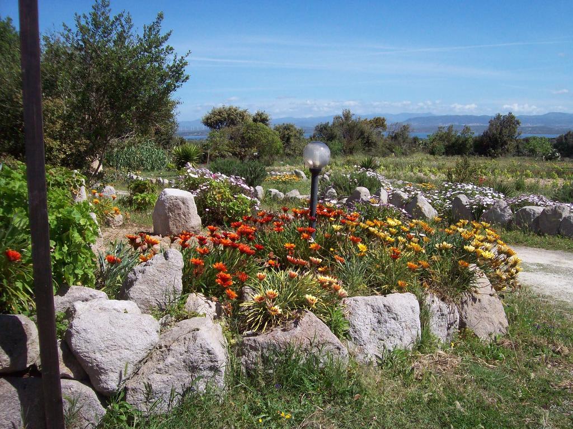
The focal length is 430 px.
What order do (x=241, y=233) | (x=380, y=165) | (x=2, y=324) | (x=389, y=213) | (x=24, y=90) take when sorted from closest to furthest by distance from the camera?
(x=24, y=90), (x=2, y=324), (x=241, y=233), (x=389, y=213), (x=380, y=165)

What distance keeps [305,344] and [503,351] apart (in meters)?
2.07

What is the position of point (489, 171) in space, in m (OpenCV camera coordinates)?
(8.09, -1.73, 17.02)

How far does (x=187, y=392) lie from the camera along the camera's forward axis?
9.43 feet

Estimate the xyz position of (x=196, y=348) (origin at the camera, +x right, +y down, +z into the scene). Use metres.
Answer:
(-0.61, 0.91, 2.88)

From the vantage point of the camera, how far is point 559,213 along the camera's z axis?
8.42 meters

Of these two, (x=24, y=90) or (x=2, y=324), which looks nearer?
(x=24, y=90)

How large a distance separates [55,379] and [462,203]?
880 centimetres

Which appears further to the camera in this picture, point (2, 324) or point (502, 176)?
point (502, 176)

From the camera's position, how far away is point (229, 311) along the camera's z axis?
357 cm

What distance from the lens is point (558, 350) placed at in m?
4.07

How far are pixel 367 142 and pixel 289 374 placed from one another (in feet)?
95.2

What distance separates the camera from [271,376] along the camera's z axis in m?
3.16

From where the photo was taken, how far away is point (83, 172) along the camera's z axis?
1001cm

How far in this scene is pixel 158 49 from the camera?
9.30 metres

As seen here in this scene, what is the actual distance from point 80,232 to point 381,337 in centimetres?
259

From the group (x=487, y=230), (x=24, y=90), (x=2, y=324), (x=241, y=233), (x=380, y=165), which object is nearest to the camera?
(x=24, y=90)

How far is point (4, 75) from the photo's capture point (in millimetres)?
9242

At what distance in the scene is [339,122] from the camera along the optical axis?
105 feet

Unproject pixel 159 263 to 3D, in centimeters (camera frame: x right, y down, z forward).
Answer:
(-99, 38, 333)

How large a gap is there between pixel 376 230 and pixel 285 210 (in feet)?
3.51

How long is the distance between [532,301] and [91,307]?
4.81 m

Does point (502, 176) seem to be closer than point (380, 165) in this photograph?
Yes
